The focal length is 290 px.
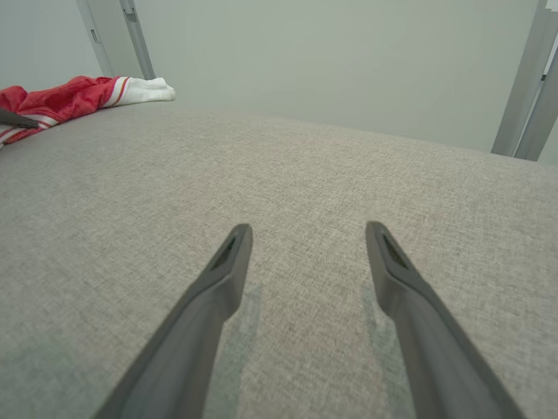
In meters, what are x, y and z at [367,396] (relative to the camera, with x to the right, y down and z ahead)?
(0.028, 0.058, 0.087)

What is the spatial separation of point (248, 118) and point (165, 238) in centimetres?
21.9

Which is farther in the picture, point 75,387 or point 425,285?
point 75,387

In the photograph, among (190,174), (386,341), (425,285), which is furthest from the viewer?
(190,174)

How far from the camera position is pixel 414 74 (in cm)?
49.2

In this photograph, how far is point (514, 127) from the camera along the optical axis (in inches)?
17.37

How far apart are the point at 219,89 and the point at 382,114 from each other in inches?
18.57

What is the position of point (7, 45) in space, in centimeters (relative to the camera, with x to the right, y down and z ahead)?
(-64.2, -38.6, 67.6)

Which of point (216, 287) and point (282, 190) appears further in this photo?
point (282, 190)

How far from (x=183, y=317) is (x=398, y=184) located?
0.157 m

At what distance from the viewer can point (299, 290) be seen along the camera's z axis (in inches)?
4.80

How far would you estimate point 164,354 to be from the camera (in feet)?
0.206

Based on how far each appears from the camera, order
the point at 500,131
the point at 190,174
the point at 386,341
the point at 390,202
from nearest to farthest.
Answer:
the point at 386,341 → the point at 390,202 → the point at 190,174 → the point at 500,131

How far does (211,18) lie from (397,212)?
0.753 metres

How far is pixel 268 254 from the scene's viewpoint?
0.142 metres

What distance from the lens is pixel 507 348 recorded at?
92mm

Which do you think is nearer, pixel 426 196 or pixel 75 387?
pixel 75 387

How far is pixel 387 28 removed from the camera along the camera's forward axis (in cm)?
48.1

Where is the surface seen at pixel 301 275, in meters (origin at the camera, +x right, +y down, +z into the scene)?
(0.010, 0.030, 0.129)

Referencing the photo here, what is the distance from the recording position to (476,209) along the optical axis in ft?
0.507

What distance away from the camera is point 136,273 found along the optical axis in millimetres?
143

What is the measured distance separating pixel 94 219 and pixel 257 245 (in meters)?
0.113

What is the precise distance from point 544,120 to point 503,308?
490mm
